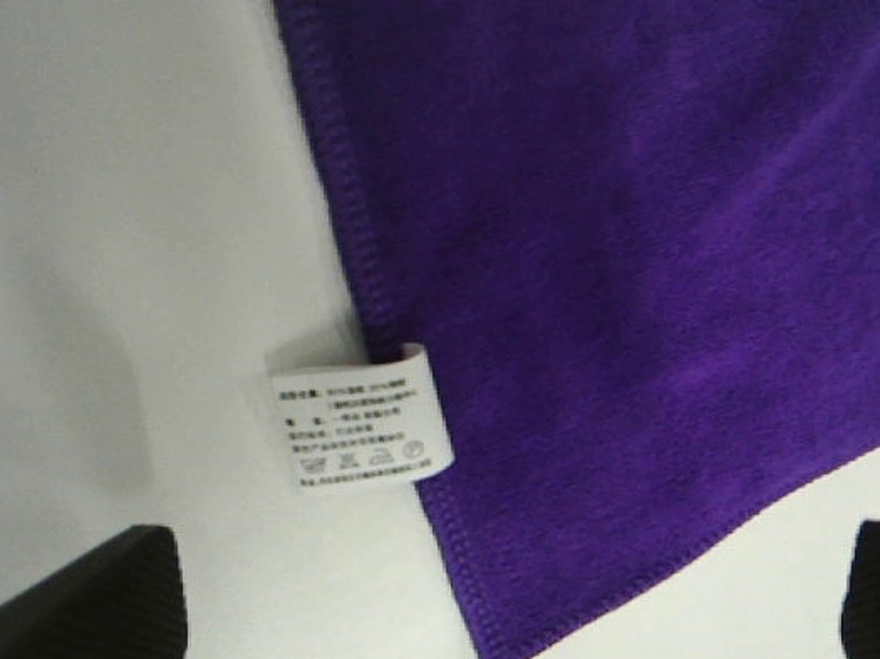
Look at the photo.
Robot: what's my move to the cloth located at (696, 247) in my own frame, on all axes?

Getting the fingertips onto the cloth located at (696, 247) requires moving 41 millimetres to the right, 32 millimetres up and 78 millimetres forward.

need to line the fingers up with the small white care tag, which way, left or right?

Relative to the gripper, the small white care tag is on the left.

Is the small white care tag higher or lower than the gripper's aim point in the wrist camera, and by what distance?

Measured in the wrist cam image, the small white care tag's vertical distance from the end effector's aim line is 8 millimetres up.

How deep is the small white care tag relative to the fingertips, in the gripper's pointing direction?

The approach depth from the fingertips to the small white care tag is about 36 millimetres.

